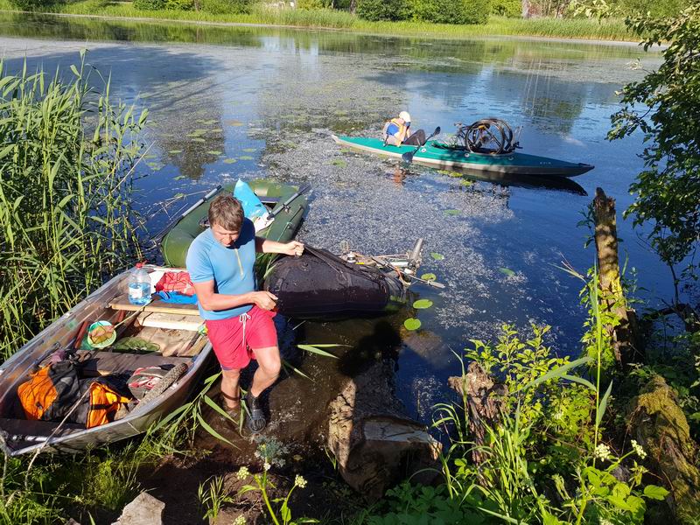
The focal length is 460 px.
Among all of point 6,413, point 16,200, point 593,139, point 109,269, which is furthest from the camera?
point 593,139

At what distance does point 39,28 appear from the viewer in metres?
24.5

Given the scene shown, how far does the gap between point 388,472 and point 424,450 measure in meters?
0.27

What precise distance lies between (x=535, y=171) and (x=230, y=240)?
7.61 metres

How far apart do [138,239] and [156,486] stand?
3.71 metres

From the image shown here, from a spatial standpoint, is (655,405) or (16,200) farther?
(16,200)

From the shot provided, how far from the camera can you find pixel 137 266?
412 centimetres

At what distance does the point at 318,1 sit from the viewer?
123ft

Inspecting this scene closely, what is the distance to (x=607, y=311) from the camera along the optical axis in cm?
331

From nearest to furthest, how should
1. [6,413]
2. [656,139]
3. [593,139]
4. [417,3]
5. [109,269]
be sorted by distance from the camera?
[6,413], [656,139], [109,269], [593,139], [417,3]

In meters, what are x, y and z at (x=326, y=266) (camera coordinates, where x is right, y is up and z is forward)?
(-0.22, -0.04, 4.29)

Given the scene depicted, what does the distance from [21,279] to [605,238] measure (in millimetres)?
4462

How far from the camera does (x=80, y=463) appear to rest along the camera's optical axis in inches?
110

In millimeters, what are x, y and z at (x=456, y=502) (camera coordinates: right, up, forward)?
(464, -1049, 2006)

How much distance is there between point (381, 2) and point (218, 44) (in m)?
16.4

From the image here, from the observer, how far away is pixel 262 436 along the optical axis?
3250mm

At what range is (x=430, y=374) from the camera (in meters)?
4.08

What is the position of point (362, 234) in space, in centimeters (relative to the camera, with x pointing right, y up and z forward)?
(18, 38, 638)

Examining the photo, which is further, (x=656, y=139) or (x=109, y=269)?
(x=109, y=269)

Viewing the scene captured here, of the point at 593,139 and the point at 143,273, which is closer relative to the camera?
the point at 143,273

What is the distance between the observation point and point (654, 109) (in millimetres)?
13070

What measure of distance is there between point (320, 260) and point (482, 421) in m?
2.19

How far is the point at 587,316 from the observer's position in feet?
16.1
